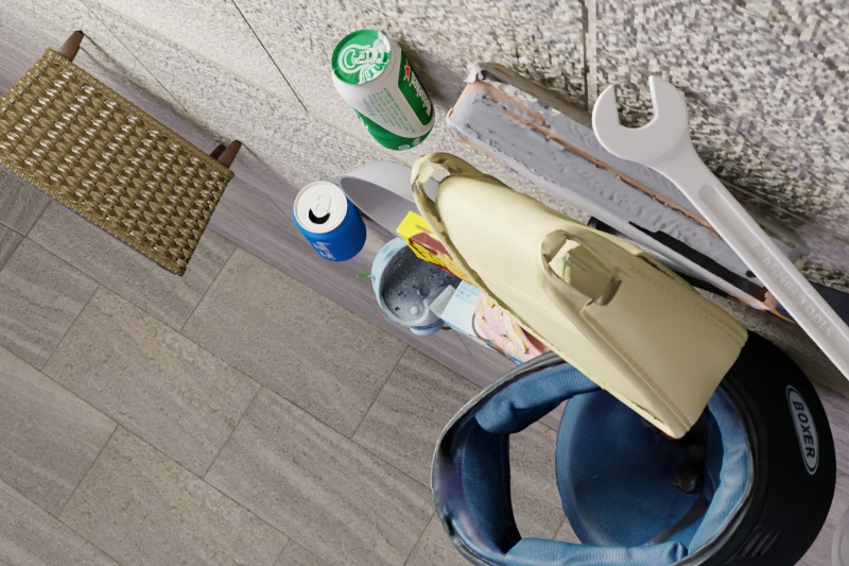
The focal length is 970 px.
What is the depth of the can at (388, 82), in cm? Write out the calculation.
Opposite edges: (344, 36), (423, 141)
Real size ≈ 9.4 cm
Size in pixels = √((423 - 344)² + (141 - 36)²) = 131 px
Distance from the camera = focal length × real size / size in pixels = 970 × 9.4 / 131 = 69.6 cm
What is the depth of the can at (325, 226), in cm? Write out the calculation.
Opposite edges: (303, 187), (357, 254)
Real size ≈ 11.6 cm
Size in pixels = √((357 - 303)² + (254 - 187)²) = 86 px
Distance from the camera = focal length × real size / size in pixels = 970 × 11.6 / 86 = 130.8 cm
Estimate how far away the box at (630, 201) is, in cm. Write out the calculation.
Opposite edges: (451, 107), (774, 302)
Real size ≈ 22.0 cm
Size in pixels = √((774 - 451)² + (302 - 107)²) = 377 px
Distance from the camera = focal length × real size / size in pixels = 970 × 22.0 / 377 = 56.6 cm
